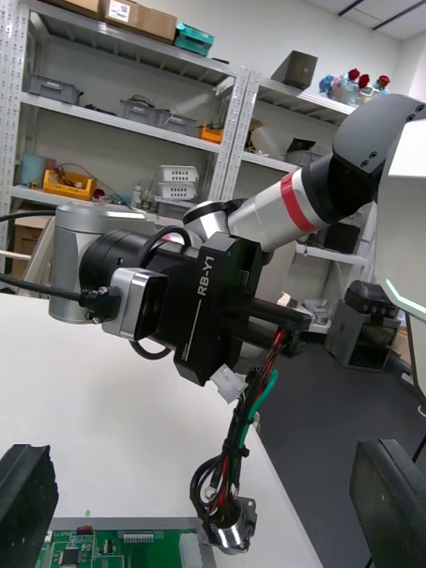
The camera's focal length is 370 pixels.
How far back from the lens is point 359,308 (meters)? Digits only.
3.43
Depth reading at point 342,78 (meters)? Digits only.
2.94
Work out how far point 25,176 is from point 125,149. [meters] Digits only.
0.78
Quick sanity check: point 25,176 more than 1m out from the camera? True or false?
True
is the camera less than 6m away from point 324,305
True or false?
True
